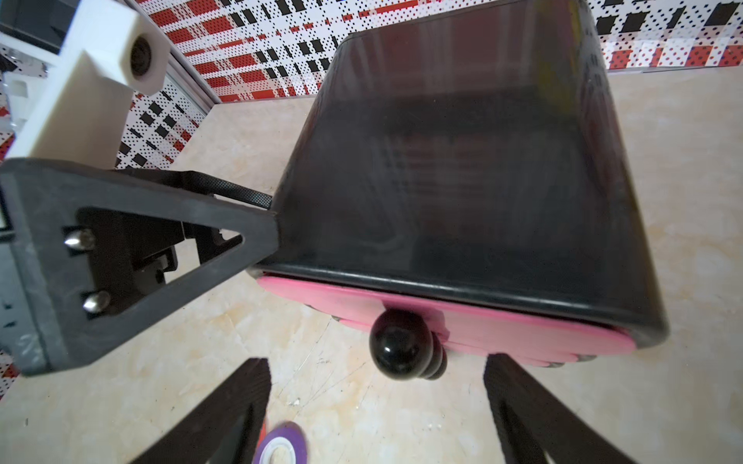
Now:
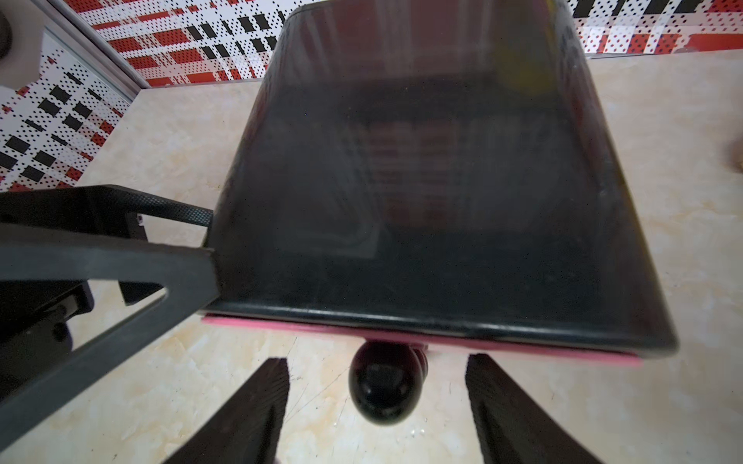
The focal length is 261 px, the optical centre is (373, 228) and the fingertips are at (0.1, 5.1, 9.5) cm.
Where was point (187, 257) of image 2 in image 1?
[259, 215]
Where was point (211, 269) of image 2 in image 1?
[275, 226]
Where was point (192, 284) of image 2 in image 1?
[261, 236]
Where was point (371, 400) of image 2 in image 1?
[388, 357]
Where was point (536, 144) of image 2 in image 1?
[558, 162]
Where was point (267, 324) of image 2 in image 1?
[308, 285]
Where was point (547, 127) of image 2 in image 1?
[568, 146]
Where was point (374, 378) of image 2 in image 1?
[391, 338]
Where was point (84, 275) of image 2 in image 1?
[193, 220]
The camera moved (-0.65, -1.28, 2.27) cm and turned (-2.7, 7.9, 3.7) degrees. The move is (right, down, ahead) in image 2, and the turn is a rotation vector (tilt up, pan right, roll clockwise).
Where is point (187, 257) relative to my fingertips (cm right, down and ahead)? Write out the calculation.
In image 1: (259, 215)
Lens distortion: small, but non-square pixels can throw off triangulation
Depth by eye ≈ 9.4 cm
Right of the camera = (x − centre x) × depth / focal length = (187 − 373) × 9.4 / 261 = -6.7 cm
Down from the camera = (y − centre y) × depth / focal length = (257 − 228) × 9.4 / 261 = 1.0 cm
From the fingertips = (right, down, depth) − fingertips = (-6.7, 1.0, 9.4) − (0.1, 5.1, 9.5) = (-6.8, -4.1, -0.1) cm
Between the fingers? no
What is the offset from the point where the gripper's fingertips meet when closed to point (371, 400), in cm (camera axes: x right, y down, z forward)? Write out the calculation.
In image 1: (388, 357)
Lens distortion: small
With the camera's turn undone = (388, 357) rotated by (2.7, -7.9, -3.7) degrees = (360, 342)
Disparity in y = 342 − 400 = -58 px
Pixels from centre = 342 − 228 = 114 px
Depth = (focal length × move down − pixels from centre × move ahead) / disparity = (261 × (-1.28) − 114 × 2.27) / (-58) = (-334.08 − 258.78) / (-58) = -592.86 / (-58) = 10.2 cm
Right of the camera ≈ -0.1 cm
Down from the camera ≈ 6.3 cm
From the fingertips = (right, down, depth) − fingertips = (-0.1, 6.3, 10.2) − (0.1, 5.1, 9.5) = (-0.2, 1.2, 0.7) cm
Between the fingers? maybe
